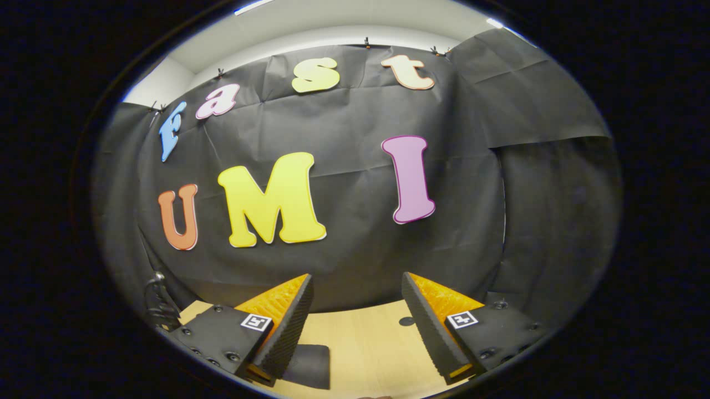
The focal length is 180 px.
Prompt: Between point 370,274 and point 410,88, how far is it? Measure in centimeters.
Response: It comes to 84.3 cm.

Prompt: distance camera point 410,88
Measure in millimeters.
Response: That's 570 mm.

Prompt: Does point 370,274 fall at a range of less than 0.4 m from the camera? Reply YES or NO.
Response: NO.

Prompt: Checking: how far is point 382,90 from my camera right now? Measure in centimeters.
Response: I'd say 57.3 cm.

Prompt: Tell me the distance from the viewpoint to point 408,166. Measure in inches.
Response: 21.3 in from the camera.

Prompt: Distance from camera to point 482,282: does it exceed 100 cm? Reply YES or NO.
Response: NO.

